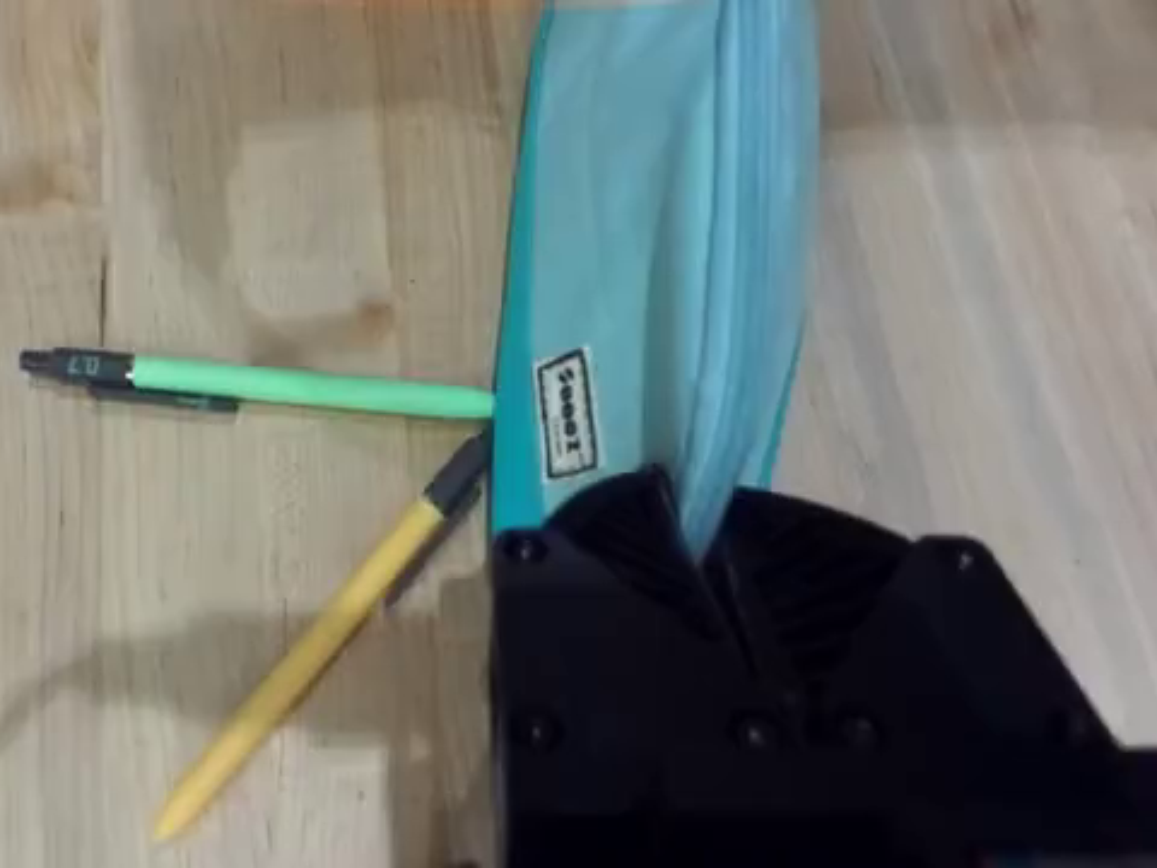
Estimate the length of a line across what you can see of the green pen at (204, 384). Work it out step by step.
True size ≈ 14.2 cm
Endpoints: (21, 366), (489, 413)
Apparent size = √((489 − 21)² + (413 − 366)²) = 470 px
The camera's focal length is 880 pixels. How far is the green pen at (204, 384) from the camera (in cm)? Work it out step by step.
Depth = focal length × true size / apparent size = 880 × 14.2 / 470 = 26.6 cm
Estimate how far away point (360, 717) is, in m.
0.25
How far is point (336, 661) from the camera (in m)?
0.25
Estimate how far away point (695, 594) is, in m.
0.15
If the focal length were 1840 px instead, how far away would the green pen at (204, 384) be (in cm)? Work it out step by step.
Depth = focal length × true size / apparent size = 1840 × 14.2 / 470 = 55.6 cm
